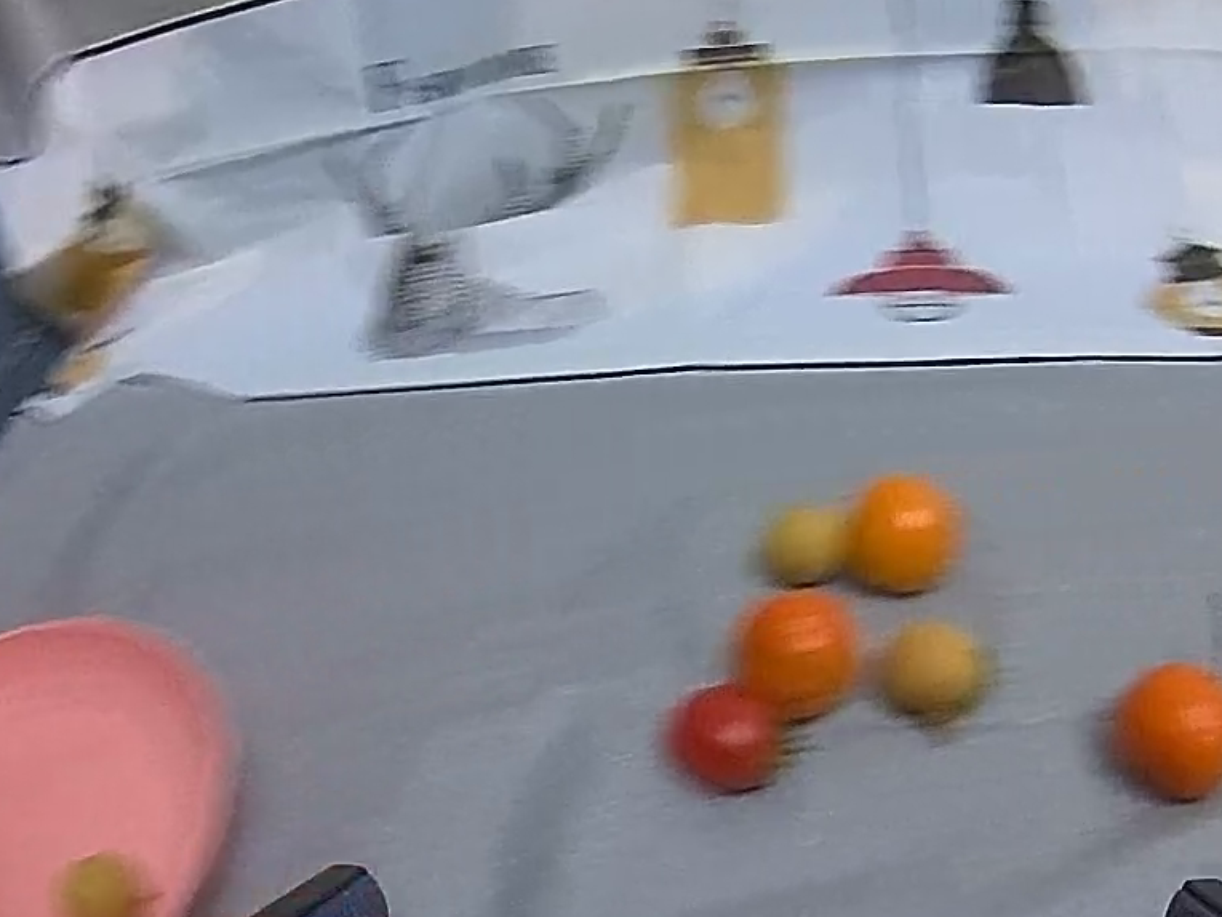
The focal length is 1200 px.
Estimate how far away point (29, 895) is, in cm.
31.2
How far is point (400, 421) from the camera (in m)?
0.50
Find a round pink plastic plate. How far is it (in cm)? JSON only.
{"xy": [64, 740], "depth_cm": 35.9}
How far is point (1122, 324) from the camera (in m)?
0.51
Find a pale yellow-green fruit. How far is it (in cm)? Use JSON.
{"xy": [934, 666], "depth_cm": 34.7}
